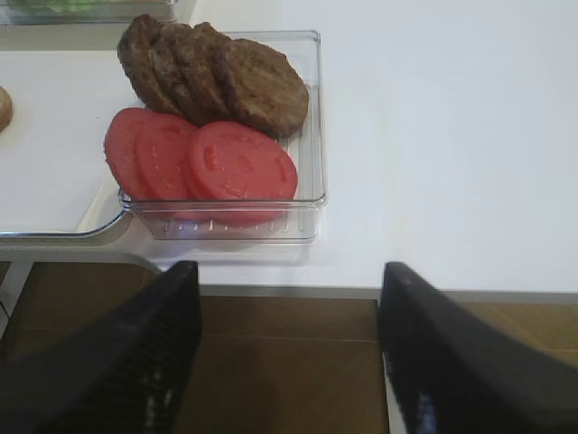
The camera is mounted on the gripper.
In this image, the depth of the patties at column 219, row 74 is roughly 13.2 in.
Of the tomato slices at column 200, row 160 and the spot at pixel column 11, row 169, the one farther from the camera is the spot at pixel column 11, row 169.
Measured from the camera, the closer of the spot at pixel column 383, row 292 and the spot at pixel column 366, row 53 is the spot at pixel column 383, row 292.
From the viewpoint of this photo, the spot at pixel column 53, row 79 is 17.0 in away.
